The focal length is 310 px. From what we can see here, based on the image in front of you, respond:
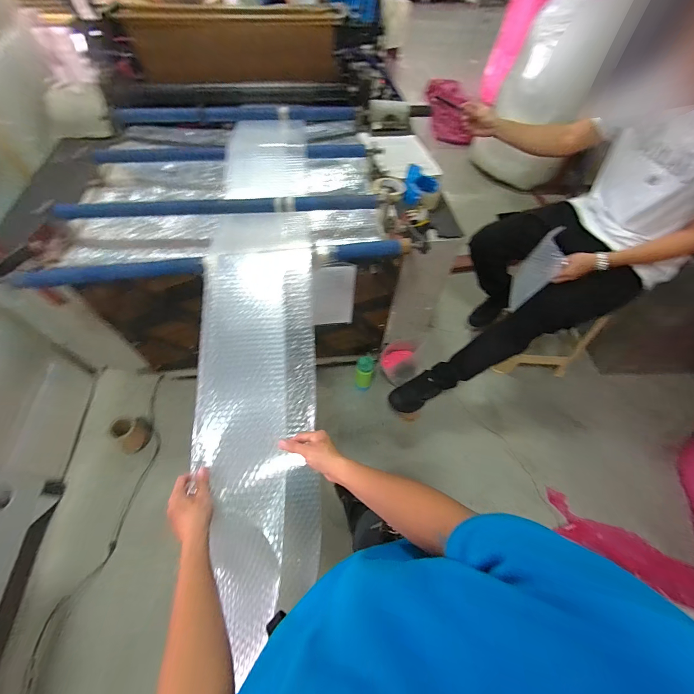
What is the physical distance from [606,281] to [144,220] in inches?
56.54

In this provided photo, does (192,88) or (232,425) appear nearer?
(232,425)

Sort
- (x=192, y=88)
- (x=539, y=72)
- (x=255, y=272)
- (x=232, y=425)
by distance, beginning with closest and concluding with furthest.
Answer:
(x=232, y=425) < (x=255, y=272) < (x=192, y=88) < (x=539, y=72)

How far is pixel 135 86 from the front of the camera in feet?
3.54

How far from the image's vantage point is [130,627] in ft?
3.40

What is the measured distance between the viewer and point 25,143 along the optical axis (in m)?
1.16

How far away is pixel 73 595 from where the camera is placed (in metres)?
1.04

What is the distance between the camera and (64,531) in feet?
3.70

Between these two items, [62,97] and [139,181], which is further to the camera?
[62,97]

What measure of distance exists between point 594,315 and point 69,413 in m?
2.11

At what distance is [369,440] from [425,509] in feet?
3.17

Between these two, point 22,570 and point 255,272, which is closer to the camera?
point 255,272

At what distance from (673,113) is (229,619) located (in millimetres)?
1540

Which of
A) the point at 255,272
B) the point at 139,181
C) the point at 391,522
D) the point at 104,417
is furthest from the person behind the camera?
the point at 104,417

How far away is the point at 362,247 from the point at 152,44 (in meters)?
1.13

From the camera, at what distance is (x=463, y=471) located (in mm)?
1294

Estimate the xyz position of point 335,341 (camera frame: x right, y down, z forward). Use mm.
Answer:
(-47, -22, 1279)

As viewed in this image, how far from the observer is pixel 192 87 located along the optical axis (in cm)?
111.8

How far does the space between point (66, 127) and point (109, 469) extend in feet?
4.45

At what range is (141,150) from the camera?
42.80 inches

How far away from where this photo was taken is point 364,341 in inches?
51.18

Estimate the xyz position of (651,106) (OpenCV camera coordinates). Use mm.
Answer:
(845, -668, 868)

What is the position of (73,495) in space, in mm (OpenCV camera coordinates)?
(-1053, 570, 1203)
